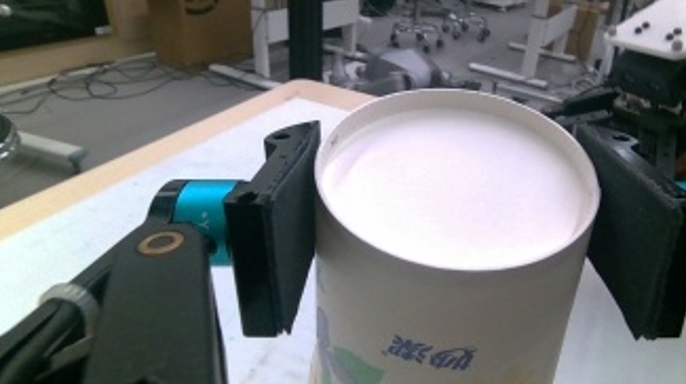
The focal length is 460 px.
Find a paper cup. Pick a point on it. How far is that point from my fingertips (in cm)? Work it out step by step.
Where the fingertips would meet: at (444, 181), depth ≈ 11.4 cm
Paper cup: at (456, 180), depth ≈ 9.2 cm
Ahead = object depth - fingertip depth = 9.2 - 11.4 = -2.2 cm
Right of the fingertips ≈ 0.1 cm
Down from the fingertips ≈ -0.2 cm
Distance = sqrt(ahead^2 + right^2 + down^2) = sqrt((-2.2)^2 + 0.1^2 + (-0.2)^2) = 2.2 cm
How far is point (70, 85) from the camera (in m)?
2.16
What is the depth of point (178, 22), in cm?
230.5
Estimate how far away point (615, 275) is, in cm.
8.7
